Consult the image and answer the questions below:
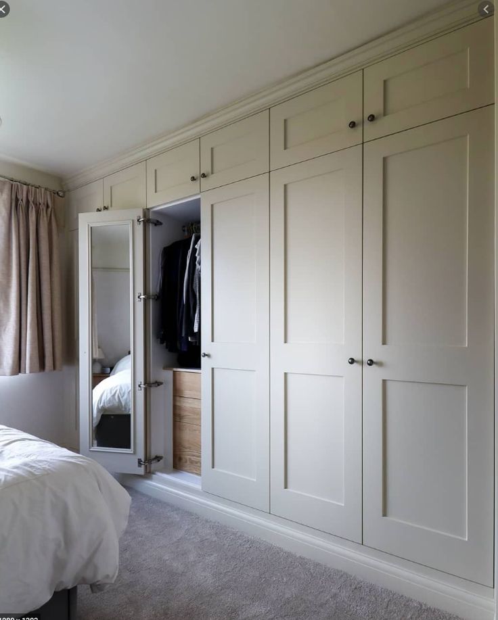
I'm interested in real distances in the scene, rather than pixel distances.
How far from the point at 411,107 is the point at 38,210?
2930 mm

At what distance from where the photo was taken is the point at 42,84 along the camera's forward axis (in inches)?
87.7

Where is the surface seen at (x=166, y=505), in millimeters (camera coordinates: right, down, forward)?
(-551, 1311, 2709)

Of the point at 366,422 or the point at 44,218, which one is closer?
the point at 366,422

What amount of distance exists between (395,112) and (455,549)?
6.21 ft

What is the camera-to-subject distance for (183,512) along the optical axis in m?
2.61

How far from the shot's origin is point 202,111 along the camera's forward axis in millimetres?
2492

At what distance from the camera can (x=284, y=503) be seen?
218cm

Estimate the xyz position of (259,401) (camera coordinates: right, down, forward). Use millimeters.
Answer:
(60, 526, 2309)

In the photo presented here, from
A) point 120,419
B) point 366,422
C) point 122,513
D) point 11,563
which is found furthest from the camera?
point 120,419

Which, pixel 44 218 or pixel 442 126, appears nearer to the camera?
pixel 442 126

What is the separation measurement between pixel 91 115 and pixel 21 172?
3.99 feet

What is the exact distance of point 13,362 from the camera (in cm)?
312

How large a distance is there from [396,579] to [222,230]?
6.56 ft

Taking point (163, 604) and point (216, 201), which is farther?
point (216, 201)

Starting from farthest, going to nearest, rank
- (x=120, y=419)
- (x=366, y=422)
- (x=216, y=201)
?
(x=120, y=419)
(x=216, y=201)
(x=366, y=422)

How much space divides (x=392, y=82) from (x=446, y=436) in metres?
1.59

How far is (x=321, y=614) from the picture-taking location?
1663 millimetres

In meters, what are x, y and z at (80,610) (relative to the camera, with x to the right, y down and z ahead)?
(-0.71, 1.28, 1.72)

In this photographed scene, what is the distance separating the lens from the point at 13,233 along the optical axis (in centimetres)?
317

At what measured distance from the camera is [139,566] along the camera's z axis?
202cm

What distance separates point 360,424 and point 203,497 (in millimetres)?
1240

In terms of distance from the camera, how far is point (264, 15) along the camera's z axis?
67.8 inches
